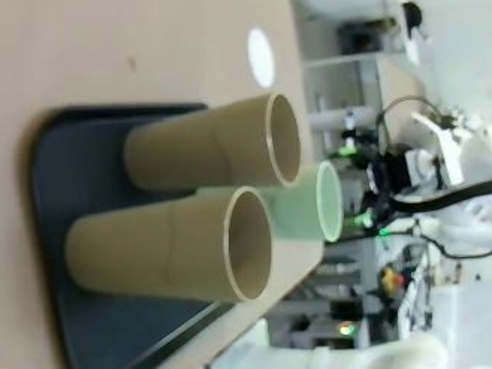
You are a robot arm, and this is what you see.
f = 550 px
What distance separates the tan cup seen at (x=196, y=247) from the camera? 37.2 centimeters
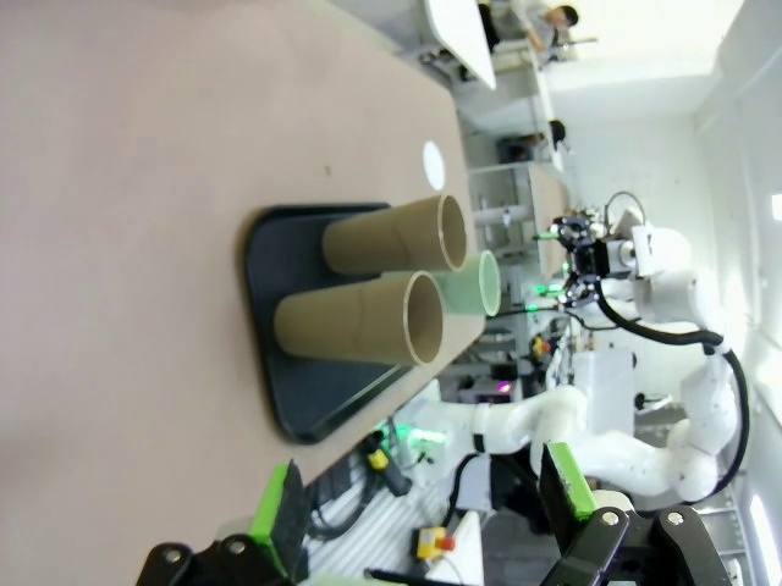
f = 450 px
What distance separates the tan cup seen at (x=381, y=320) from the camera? 37.2 centimeters
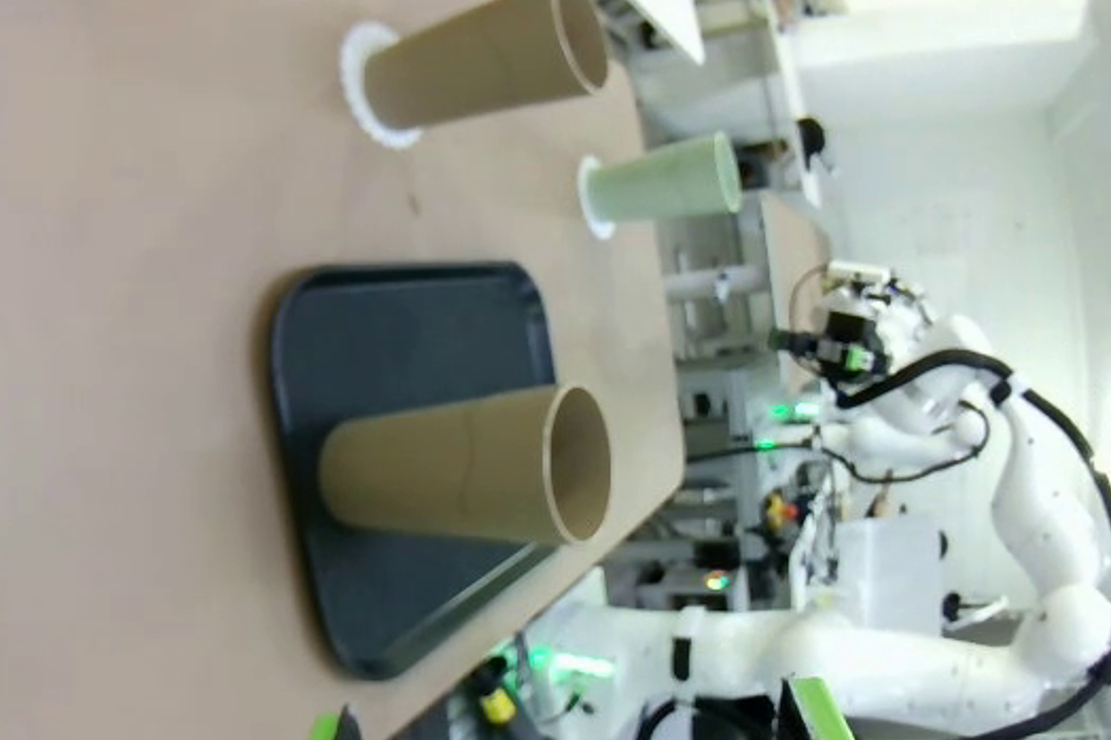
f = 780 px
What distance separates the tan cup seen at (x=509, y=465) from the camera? 37.2 centimeters
